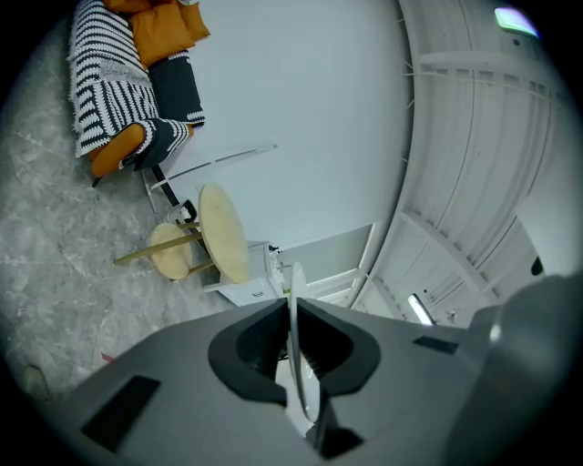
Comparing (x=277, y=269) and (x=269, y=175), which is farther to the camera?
(x=277, y=269)

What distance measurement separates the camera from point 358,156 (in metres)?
1.169

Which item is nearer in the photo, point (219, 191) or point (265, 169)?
point (219, 191)

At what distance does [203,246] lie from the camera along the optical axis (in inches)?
56.69

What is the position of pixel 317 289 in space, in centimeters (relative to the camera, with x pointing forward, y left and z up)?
(275.9, -55.6, -121.7)

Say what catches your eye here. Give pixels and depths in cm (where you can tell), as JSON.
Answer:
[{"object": "table", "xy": [223, 233], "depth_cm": 60.7}, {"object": "plate", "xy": [297, 364]}]

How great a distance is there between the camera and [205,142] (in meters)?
0.840

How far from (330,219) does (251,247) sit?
3.218 ft

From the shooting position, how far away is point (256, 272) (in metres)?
1.303

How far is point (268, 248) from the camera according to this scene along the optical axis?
1.514 metres

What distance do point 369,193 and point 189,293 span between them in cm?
214.6

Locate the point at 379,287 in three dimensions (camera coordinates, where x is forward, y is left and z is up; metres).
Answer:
(2.489, -1.852, -1.149)

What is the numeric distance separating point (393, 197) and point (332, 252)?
4.170 ft

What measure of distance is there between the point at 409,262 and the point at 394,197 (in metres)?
1.046

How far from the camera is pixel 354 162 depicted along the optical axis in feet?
3.949

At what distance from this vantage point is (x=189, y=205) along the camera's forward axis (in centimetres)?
105.8

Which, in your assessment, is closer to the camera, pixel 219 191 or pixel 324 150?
pixel 219 191

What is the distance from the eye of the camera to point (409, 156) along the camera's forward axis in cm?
116.0
